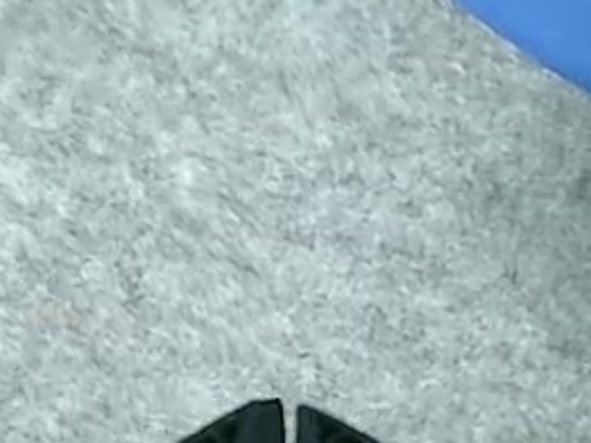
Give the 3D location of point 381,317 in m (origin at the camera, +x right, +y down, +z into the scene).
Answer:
(0.018, 0.020, 0.211)

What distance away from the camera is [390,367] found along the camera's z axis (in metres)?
0.21

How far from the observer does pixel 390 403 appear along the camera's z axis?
0.21 m

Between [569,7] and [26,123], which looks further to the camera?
[26,123]

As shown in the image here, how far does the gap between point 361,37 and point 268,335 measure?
0.07 m

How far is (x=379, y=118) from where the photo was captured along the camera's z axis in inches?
8.03

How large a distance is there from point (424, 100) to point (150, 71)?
57 millimetres

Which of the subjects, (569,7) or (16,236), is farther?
(16,236)

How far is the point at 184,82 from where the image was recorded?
0.694 ft

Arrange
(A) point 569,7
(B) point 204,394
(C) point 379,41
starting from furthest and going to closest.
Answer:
(B) point 204,394 > (C) point 379,41 > (A) point 569,7

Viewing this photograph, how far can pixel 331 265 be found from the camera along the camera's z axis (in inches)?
8.31

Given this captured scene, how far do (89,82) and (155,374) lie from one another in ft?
0.21

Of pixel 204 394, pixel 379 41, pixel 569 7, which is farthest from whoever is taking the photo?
pixel 204 394

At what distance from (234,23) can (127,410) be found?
3.44 inches

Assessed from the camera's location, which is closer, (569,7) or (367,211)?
(569,7)

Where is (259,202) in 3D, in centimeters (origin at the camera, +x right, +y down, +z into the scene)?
(-0.7, -0.4, 21.2)

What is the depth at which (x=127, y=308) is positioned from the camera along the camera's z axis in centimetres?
22.2

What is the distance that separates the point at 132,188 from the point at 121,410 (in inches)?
1.96

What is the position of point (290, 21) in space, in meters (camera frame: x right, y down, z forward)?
(-0.001, -0.040, 0.205)

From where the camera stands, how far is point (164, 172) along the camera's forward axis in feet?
0.71

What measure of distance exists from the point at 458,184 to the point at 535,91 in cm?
2.3

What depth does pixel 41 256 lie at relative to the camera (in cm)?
22.5

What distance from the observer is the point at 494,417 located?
0.687 feet
